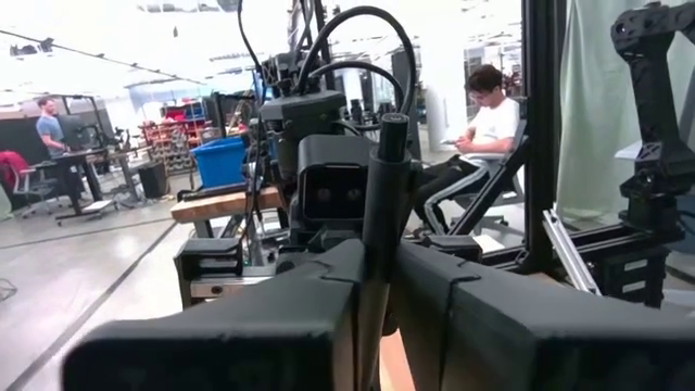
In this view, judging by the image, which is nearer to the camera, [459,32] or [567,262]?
[567,262]

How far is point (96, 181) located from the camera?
4875 mm

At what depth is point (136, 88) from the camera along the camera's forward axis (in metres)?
4.724

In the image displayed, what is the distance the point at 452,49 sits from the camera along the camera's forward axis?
4220mm

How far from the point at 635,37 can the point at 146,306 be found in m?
2.893

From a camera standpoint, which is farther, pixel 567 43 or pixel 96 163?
pixel 96 163

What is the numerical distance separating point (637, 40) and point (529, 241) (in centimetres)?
35.5

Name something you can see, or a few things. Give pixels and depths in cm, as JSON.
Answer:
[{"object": "thin black pen", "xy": [387, 196], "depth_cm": 9.1}]

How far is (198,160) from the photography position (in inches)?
69.60

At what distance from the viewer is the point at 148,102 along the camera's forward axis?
4.792 metres

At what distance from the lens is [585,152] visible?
8.150 feet

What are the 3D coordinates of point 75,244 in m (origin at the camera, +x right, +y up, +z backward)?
(-3.045, -0.516, -3.861)

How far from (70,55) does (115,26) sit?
71.3 centimetres

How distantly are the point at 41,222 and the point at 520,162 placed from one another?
6.398m

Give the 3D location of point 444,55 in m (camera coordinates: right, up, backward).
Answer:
(1.167, 1.752, -4.307)

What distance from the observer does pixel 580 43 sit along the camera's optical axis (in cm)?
238.6

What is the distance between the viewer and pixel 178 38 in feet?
15.063
